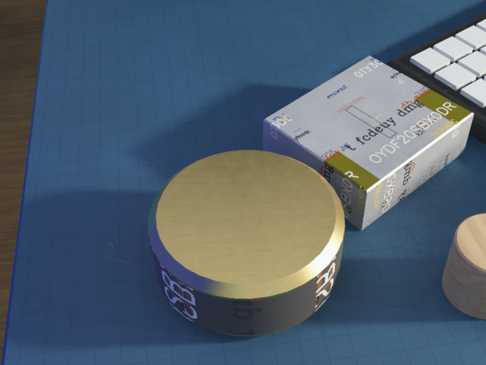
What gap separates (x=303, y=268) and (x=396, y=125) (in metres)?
0.11

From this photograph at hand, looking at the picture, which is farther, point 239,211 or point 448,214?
point 448,214

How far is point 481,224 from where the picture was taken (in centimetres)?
29.1

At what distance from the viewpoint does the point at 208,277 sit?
0.891 ft

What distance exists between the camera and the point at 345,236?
330 mm

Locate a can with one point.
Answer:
[247, 242]

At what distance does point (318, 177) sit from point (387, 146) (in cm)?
4.6

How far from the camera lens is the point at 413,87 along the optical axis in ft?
1.19

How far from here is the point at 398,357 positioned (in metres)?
0.28

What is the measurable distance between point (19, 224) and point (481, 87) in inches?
10.08

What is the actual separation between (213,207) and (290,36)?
0.622 feet

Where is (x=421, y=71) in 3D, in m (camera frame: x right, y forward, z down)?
(0.102, 0.396, -0.063)

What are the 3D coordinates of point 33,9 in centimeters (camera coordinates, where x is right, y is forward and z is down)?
(-49.8, 163.6, -41.0)

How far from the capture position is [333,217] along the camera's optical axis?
11.47 inches

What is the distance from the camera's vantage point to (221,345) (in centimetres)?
29.0

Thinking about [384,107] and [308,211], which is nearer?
[308,211]

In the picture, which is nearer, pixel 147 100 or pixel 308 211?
pixel 308 211

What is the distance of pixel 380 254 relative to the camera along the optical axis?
12.66 inches
